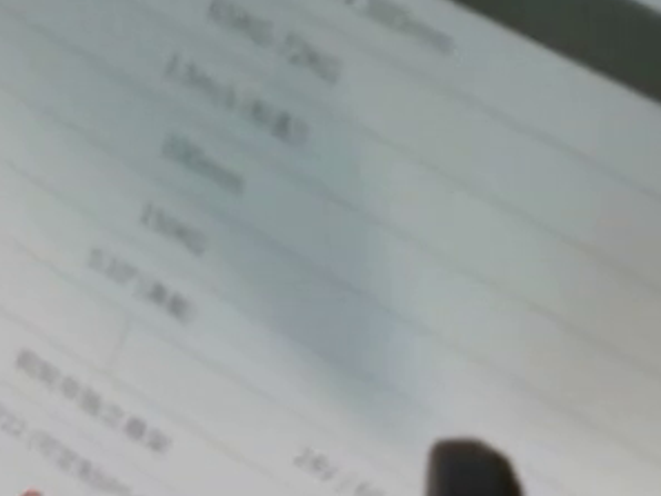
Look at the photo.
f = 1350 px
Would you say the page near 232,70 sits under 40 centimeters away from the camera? yes
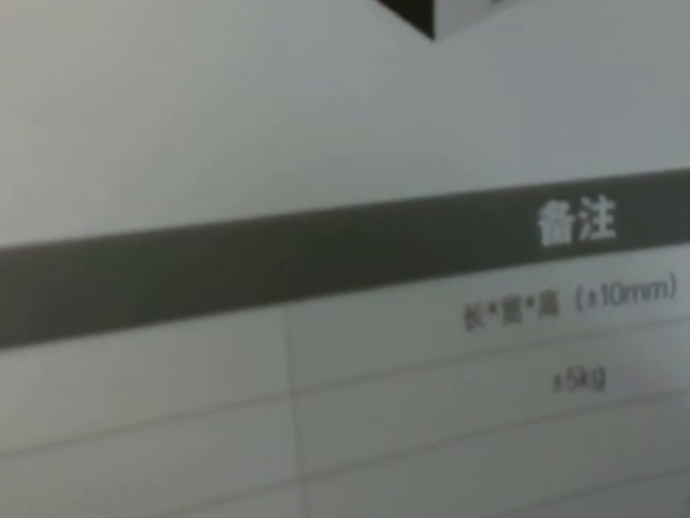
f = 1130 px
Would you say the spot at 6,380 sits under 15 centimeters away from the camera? yes
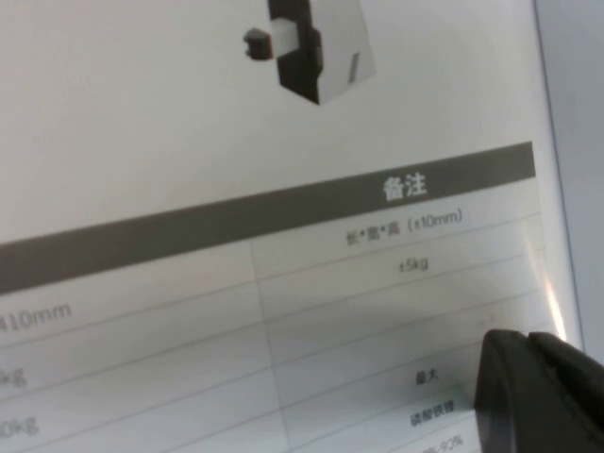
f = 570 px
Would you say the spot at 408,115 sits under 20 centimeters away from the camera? yes
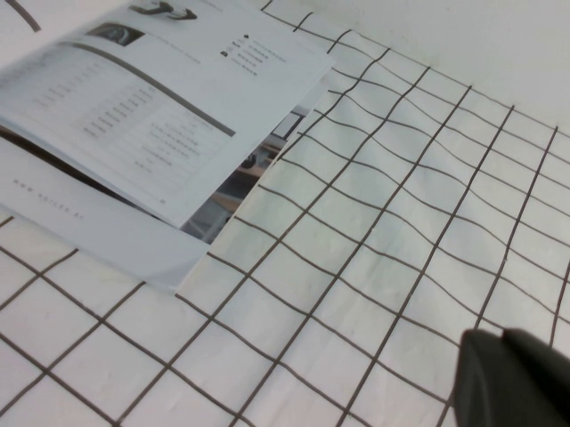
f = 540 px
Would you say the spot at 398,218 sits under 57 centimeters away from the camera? yes
